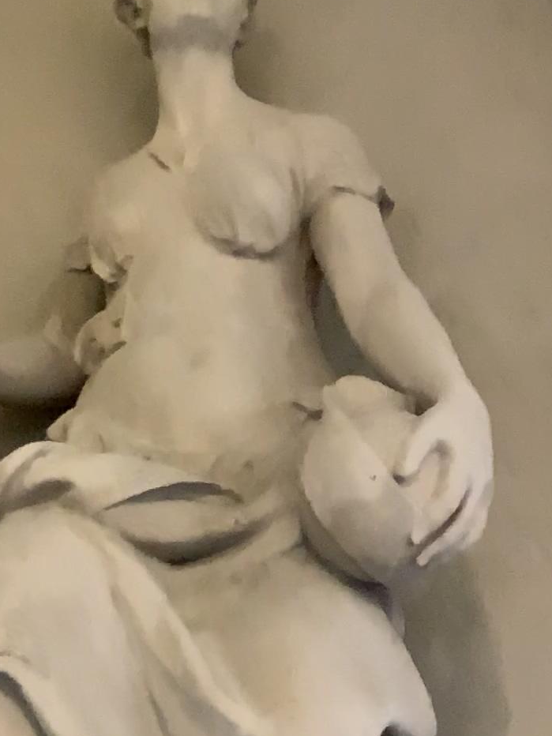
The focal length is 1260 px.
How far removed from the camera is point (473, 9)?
381 centimetres

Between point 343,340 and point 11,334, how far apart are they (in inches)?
37.4

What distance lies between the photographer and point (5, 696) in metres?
2.03

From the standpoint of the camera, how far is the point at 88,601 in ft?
7.35

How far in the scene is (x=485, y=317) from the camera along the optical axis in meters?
3.52

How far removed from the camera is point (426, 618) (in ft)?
10.9

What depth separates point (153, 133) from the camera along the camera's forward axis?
3.48 metres

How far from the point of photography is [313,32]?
394 cm

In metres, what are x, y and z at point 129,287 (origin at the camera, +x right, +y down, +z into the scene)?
(-0.35, -0.20, 3.04)

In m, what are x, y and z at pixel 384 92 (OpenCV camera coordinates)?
(0.33, -0.84, 3.81)

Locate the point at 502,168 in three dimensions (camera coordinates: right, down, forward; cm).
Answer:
(65, -57, 361)

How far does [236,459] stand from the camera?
2.68 metres

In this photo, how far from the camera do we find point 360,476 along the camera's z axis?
2301 mm
